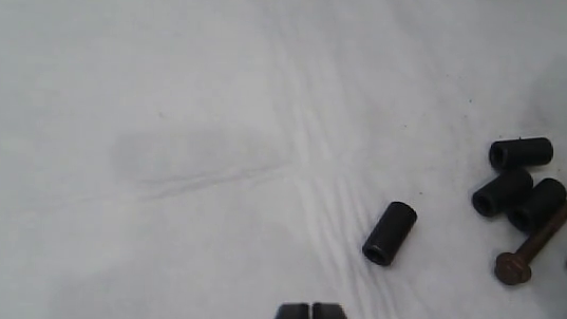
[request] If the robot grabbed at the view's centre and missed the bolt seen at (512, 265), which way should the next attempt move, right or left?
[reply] Right.
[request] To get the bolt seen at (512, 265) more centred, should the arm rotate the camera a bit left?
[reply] No.
